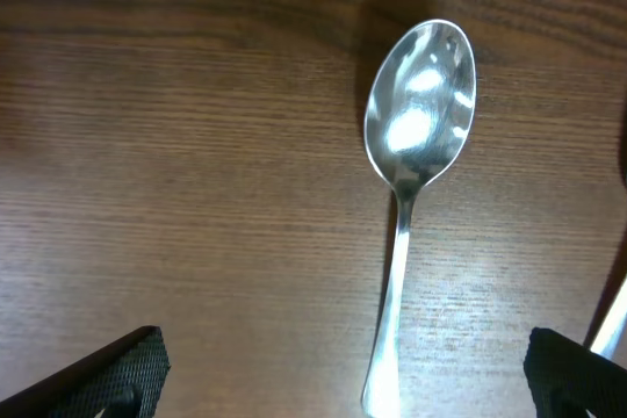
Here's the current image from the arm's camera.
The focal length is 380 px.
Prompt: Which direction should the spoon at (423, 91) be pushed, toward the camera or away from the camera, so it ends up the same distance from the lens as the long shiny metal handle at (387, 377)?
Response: Away from the camera

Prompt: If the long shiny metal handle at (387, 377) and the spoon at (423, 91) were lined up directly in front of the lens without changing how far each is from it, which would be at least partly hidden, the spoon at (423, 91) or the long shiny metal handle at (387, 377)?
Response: The long shiny metal handle

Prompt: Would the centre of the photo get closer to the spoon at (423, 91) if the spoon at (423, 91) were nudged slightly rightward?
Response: No

